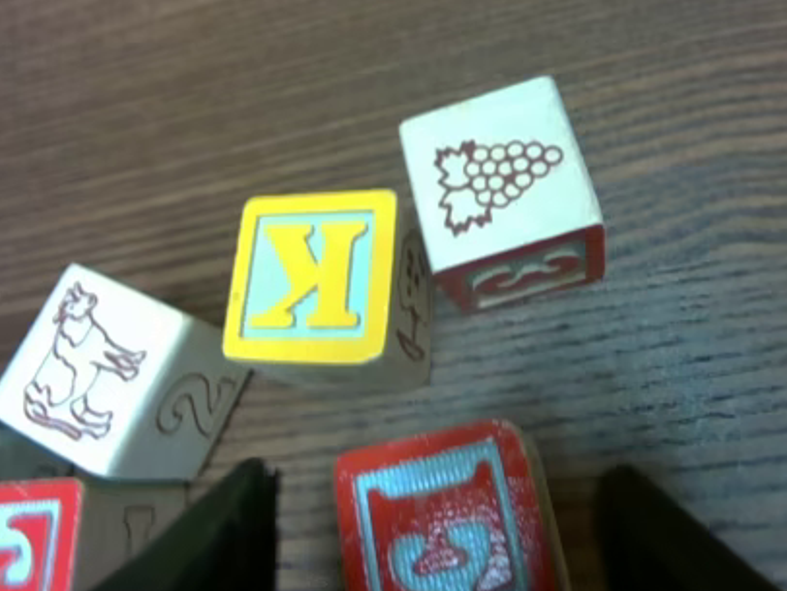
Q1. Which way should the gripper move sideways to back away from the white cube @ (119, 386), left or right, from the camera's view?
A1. right

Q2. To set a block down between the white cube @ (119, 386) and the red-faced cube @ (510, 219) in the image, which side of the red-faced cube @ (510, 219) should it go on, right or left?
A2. left

